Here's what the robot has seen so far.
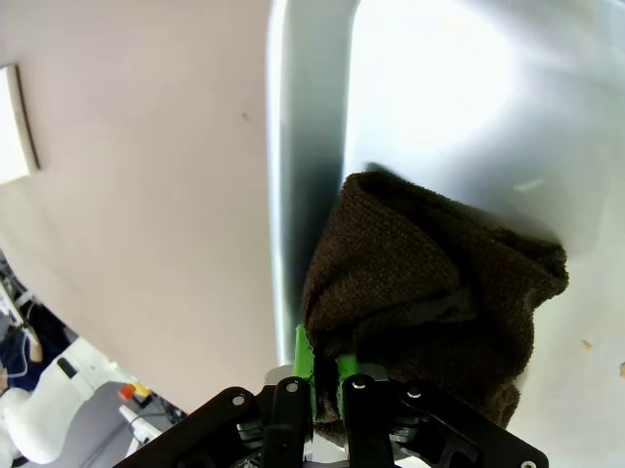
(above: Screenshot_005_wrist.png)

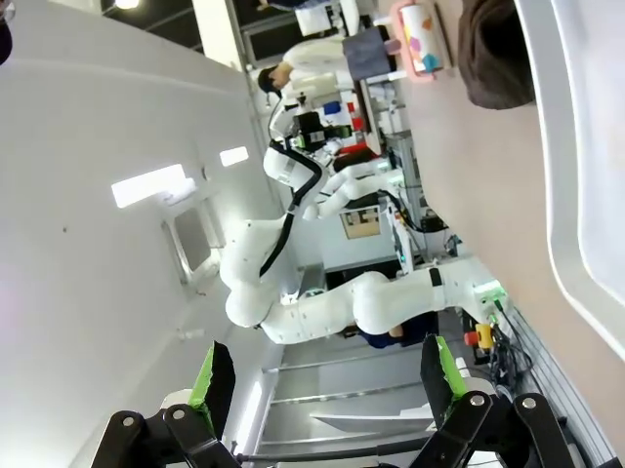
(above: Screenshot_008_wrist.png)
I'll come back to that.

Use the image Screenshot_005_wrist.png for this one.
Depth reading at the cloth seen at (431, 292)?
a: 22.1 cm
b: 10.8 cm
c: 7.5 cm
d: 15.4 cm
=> b
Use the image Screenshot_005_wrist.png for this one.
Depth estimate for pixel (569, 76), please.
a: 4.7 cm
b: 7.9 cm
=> b
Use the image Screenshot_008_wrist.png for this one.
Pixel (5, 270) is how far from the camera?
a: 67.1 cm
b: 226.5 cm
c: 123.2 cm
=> c
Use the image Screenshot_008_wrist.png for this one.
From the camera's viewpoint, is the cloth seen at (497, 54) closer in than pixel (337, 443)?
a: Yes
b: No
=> a
